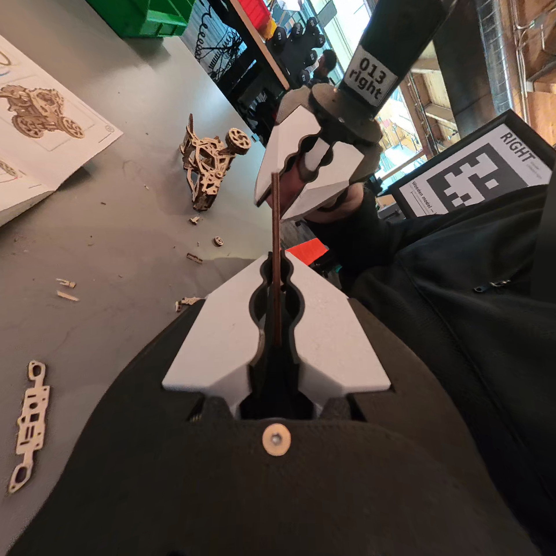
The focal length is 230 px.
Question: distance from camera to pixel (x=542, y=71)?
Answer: 2.851 meters

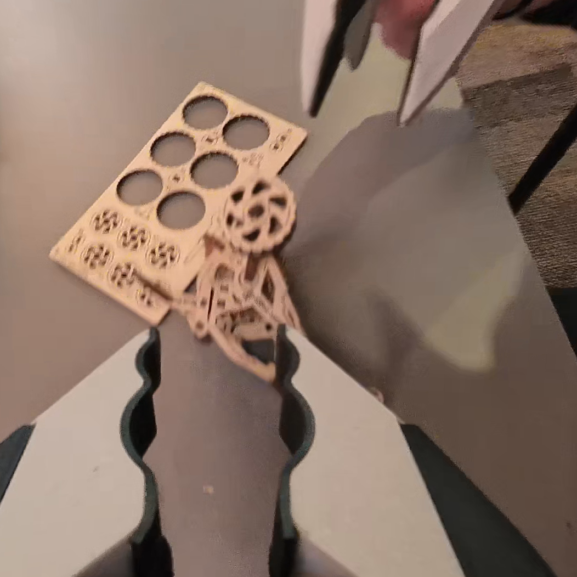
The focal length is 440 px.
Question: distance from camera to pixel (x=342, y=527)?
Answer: 0.067 meters

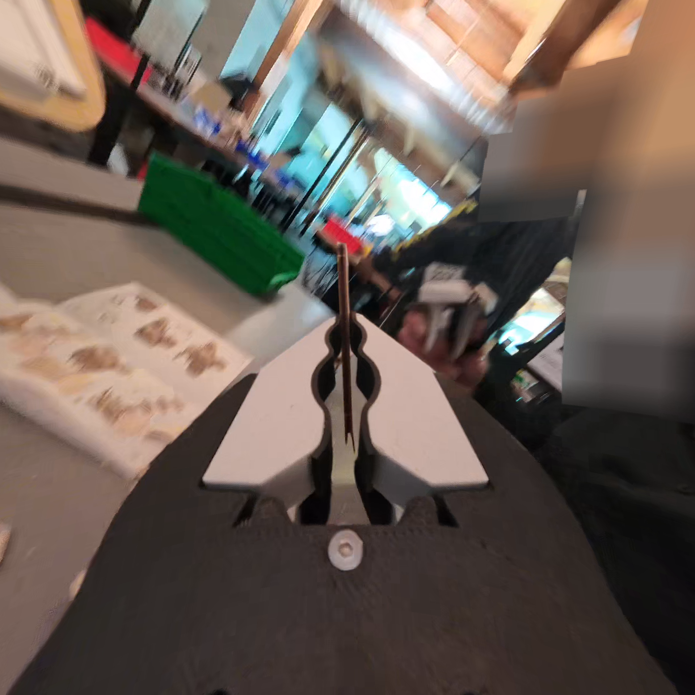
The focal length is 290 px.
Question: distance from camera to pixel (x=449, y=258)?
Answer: 0.328 meters

